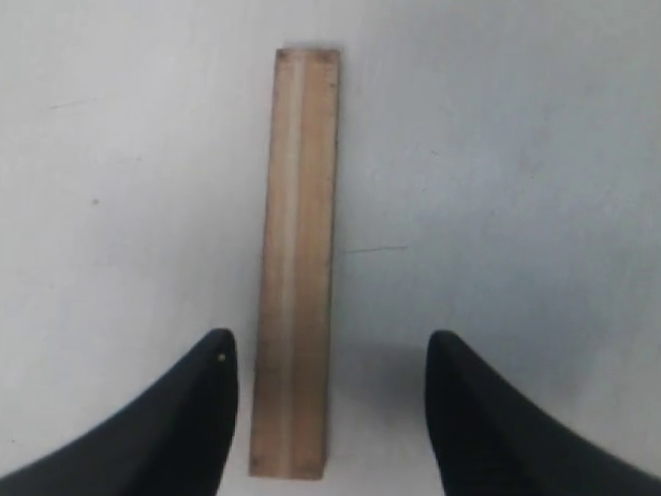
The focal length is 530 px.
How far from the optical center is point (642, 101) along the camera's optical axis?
147 millimetres

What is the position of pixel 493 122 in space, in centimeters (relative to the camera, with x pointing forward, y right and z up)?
(15.0, 4.6, 3.6)

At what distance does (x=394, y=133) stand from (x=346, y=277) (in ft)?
0.145

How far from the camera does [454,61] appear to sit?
154 mm

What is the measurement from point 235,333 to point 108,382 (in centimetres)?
3.8

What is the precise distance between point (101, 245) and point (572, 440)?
0.133 metres

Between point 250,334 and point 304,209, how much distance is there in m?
0.038

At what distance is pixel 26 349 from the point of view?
0.155m

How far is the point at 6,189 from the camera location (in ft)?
0.536

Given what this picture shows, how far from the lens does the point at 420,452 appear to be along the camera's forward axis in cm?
14.0

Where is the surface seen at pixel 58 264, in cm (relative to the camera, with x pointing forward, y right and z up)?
(15.8, -8.1, -0.5)

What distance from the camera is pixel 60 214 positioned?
0.160 meters

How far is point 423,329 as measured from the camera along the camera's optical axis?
0.473 feet

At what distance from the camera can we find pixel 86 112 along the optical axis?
0.164 metres

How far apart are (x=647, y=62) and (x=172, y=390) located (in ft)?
0.494

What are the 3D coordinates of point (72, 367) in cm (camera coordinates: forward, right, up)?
(15.3, -7.4, -3.4)

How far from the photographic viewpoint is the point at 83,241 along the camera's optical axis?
15.8 centimetres

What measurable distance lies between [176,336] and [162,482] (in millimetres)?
81
